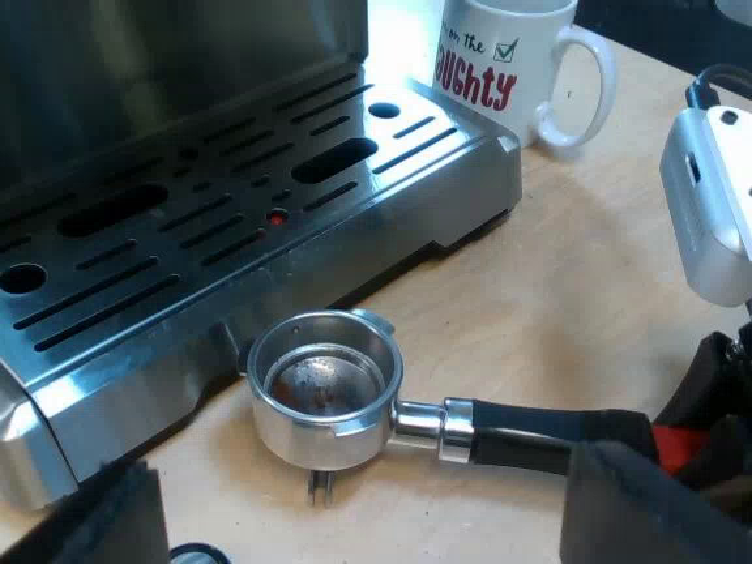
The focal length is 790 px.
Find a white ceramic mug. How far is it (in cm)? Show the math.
Position in the image: (530, 65)
Edge pixels: (434, 77), (615, 77)
Apparent span = 615 - 434 = 181 px
Physical span: about 11.6 cm
Depth = focal length * physical span / apparent span = 790 * 11.6 / 181 = 50.6 cm
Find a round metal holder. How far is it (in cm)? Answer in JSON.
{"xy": [321, 392], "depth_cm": 31.3}
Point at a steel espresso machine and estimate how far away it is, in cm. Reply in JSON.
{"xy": [178, 235], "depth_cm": 36.2}
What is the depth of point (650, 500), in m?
0.094
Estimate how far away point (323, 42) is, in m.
0.474
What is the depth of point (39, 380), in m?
0.296
